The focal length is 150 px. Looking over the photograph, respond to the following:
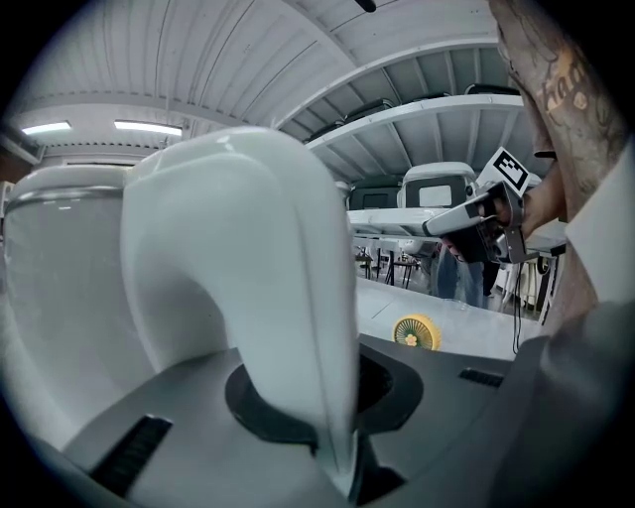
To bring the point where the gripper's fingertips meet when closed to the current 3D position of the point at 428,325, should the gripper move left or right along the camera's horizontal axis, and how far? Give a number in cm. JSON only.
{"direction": "right", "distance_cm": 16.3}

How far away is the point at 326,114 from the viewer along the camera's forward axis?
0.881m

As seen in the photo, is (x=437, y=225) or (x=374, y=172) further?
(x=374, y=172)

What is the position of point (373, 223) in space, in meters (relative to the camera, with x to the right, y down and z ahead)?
(0.195, -0.105, 0.506)

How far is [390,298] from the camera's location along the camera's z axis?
765 millimetres

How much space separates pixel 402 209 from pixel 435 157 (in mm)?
591

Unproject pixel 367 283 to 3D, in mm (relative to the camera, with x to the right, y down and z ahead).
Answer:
(376, 229, 1103)

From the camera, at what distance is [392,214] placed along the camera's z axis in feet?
1.482

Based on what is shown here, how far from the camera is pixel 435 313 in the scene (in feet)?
1.803

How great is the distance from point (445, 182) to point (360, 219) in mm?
362

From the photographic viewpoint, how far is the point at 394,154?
2.326 feet

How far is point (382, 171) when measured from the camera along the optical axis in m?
0.906

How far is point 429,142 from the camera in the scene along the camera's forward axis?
529mm

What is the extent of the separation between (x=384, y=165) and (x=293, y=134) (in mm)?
867

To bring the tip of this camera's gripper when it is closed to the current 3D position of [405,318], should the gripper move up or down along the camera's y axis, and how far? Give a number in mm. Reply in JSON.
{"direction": "down", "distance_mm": 56}

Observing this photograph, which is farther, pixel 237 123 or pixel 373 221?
pixel 237 123

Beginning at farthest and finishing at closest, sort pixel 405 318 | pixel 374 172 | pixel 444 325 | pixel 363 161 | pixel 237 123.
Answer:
pixel 237 123
pixel 374 172
pixel 363 161
pixel 444 325
pixel 405 318

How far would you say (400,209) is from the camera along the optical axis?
17.09 inches

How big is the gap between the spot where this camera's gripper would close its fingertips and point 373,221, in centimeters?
46.0

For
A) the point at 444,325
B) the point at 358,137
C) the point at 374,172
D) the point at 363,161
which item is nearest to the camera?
the point at 444,325

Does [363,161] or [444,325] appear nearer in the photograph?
[444,325]

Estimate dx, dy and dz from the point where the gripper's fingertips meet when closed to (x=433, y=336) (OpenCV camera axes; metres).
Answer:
(0.165, 0.073, 0.066)

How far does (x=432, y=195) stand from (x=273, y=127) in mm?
1331

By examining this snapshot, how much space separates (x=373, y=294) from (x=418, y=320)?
0.671 meters

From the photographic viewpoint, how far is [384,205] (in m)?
0.659

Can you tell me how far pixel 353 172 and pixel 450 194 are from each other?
75.2cm

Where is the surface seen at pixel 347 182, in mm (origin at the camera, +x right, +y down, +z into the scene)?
(252, -616, 1205)
